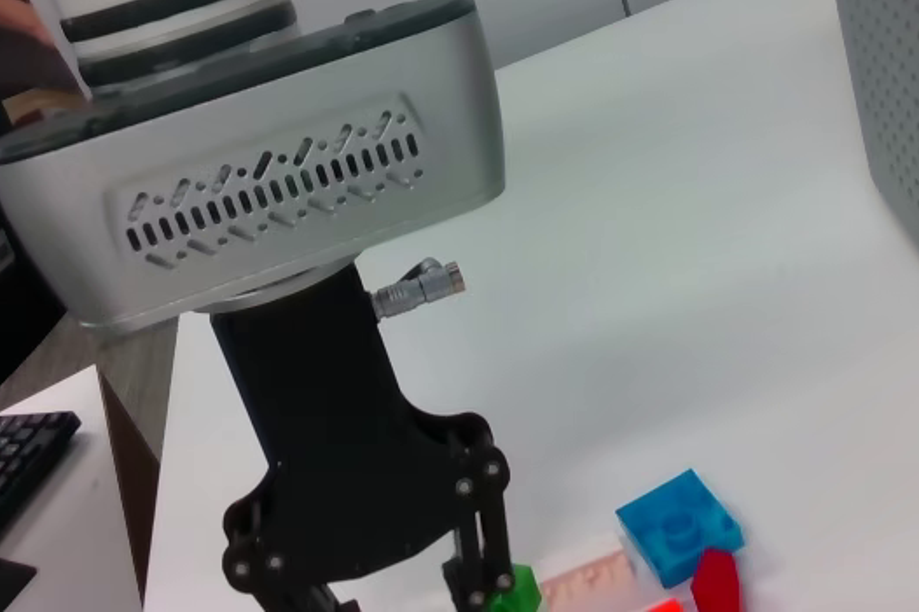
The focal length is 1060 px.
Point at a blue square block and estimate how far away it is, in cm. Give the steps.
Location: (673, 523)
Endpoints: (640, 552), (721, 504)
Size in the image = √((721 - 640)² + (552 - 504)²) = 94 px
Actual size ≈ 3.2 cm
Depth = focal length × actual size / size in the image = 1060 × 3.2 / 94 = 36.1 cm
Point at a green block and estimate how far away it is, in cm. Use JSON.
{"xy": [526, 577], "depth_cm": 35.9}
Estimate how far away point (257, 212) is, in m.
0.236
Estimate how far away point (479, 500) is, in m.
0.301
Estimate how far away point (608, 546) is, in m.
0.369
